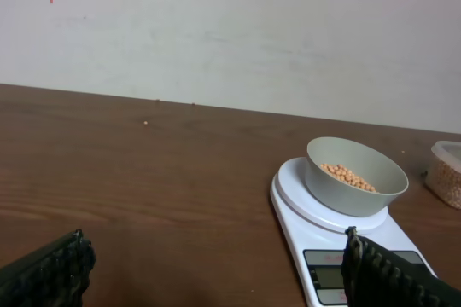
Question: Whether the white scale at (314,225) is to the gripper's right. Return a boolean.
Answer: true

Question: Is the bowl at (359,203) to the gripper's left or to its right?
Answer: right

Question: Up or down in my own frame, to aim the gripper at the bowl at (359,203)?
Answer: down

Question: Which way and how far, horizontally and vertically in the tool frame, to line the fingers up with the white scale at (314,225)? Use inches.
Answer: right 4.2, down 5.5

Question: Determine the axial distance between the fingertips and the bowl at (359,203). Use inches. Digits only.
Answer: 6.8

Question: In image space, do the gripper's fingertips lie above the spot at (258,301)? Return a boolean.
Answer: true

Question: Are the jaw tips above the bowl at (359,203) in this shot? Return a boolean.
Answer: false

